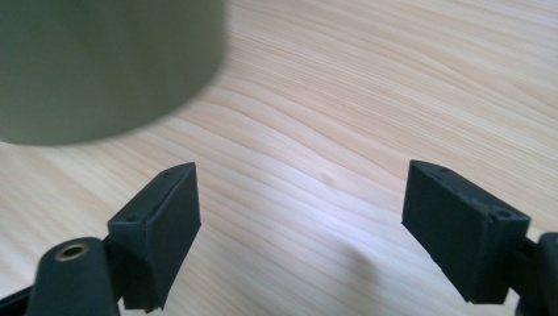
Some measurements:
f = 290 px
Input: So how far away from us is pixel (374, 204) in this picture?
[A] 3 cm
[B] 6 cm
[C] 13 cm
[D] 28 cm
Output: C
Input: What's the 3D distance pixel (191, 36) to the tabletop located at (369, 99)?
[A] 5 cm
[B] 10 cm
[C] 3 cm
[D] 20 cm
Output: B
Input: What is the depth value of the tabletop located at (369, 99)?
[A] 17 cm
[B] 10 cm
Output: A
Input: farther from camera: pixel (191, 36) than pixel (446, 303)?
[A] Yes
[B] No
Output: A
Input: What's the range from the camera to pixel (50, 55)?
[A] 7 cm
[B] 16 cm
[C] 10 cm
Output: C
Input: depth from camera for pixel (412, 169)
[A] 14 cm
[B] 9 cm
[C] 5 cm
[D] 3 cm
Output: B
